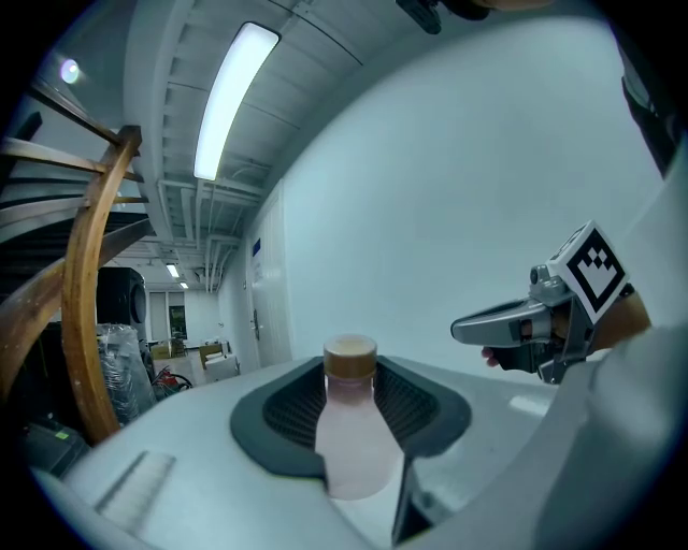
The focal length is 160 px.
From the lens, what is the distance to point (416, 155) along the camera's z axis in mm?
435

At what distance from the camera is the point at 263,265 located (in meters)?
1.328

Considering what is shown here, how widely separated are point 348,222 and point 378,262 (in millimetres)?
221

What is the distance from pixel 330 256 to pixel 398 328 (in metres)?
0.413

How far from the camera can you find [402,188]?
479mm

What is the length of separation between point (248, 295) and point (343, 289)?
4.736 feet

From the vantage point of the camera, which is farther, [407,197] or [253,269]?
[253,269]

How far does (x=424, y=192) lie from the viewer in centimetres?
43.2

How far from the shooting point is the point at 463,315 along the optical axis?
0.362 m

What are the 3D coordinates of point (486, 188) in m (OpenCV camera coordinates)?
(0.359, -0.230, 0.312)

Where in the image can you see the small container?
(352, 442)

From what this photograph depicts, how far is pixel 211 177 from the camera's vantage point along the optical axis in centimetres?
94.9

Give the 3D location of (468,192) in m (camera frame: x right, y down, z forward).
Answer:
(0.322, -0.226, 0.347)

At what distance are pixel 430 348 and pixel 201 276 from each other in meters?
4.463

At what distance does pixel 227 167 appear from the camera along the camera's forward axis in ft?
3.839

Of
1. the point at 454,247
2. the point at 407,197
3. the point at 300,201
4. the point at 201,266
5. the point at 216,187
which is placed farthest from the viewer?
the point at 201,266

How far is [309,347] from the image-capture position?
82.3 cm

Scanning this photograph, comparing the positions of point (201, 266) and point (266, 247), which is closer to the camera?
point (266, 247)
